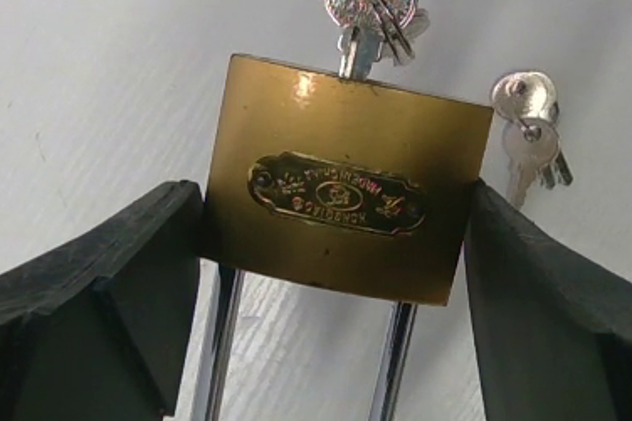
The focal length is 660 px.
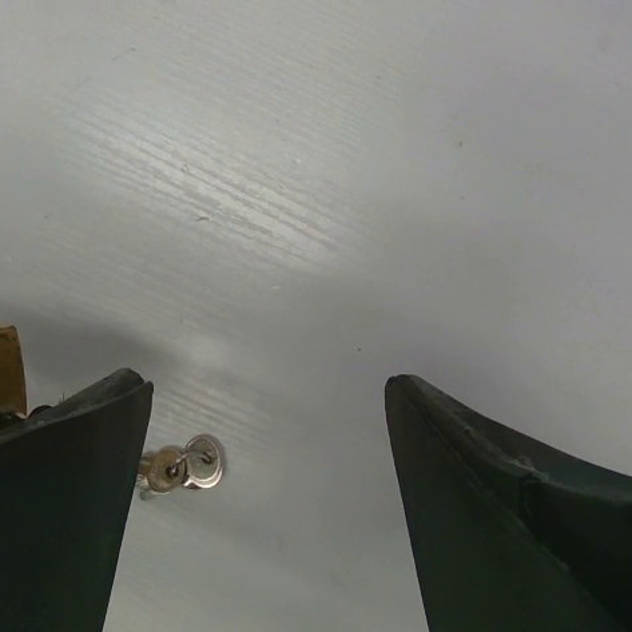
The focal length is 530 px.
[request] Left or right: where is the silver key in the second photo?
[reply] Left.
